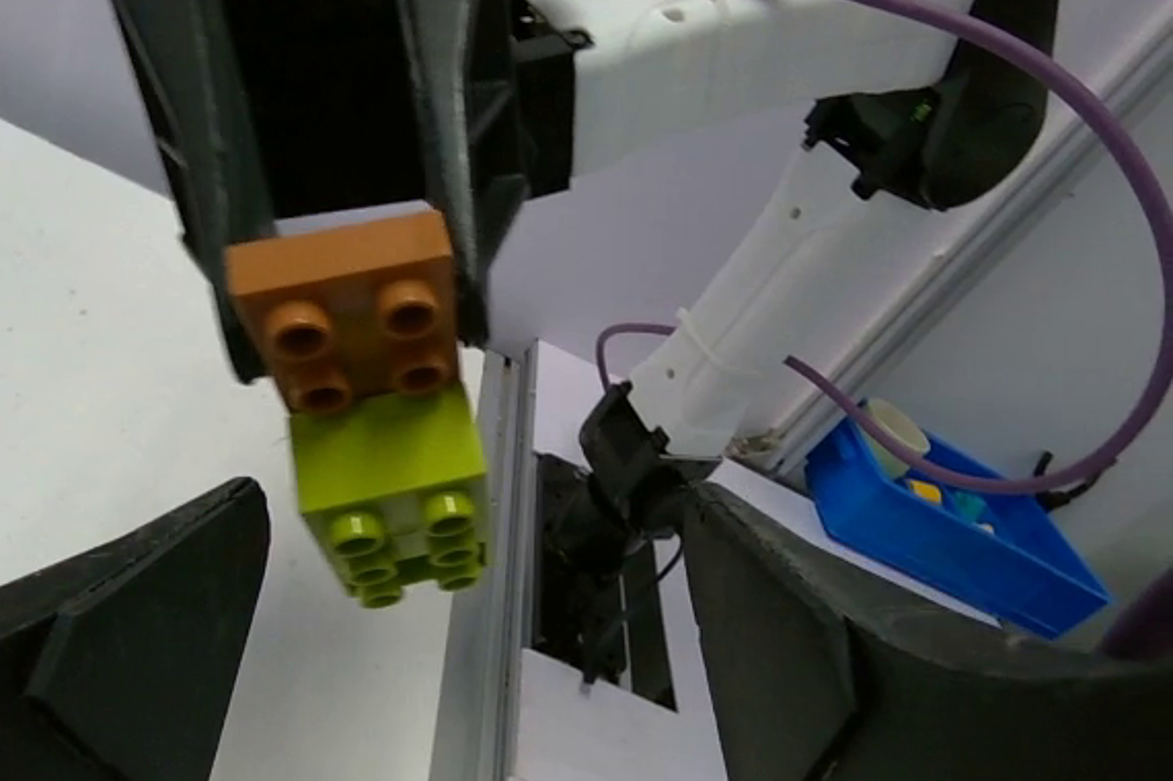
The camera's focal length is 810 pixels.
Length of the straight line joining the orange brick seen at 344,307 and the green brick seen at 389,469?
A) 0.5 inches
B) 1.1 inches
B)

